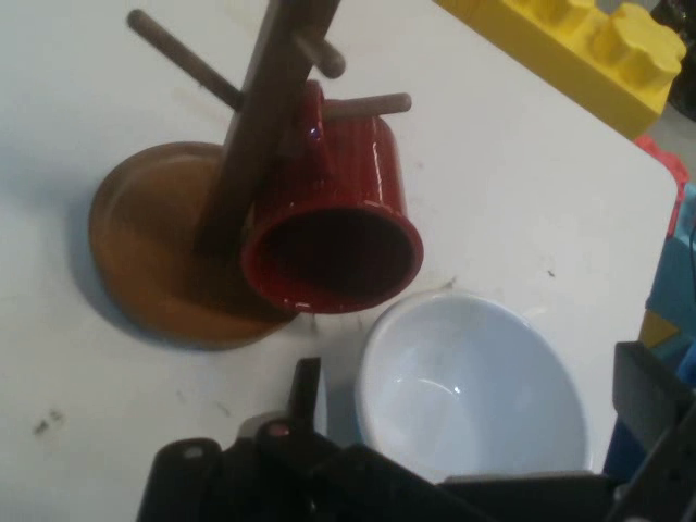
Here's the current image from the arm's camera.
1. From this vantage point, how far off is the yellow brick @ 587,45? Answer in inches.
37.8
2. From this vantage point, how far off is the mug tree @ 262,143? Answer in inches.
13.2
3. From this vantage point, how far off is the white bowl @ 468,381? Answer in inches.
16.8
4. From this vantage point, how far off is the spot at pixel 497,247? Answer in inches.
21.0
5. From this vantage point, how far off is the spot at pixel 610,276? Answer in inches.
22.2
6. From this vantage point, how far off is the spot at pixel 135,188? Answer in inches.
16.4
7. I'd like the distance from the camera to the spot at pixel 81,283. Answer in inches.
15.4
8. Say which is nearer to the lens: the spot at pixel 409,235 or the spot at pixel 525,54.
spot at pixel 409,235
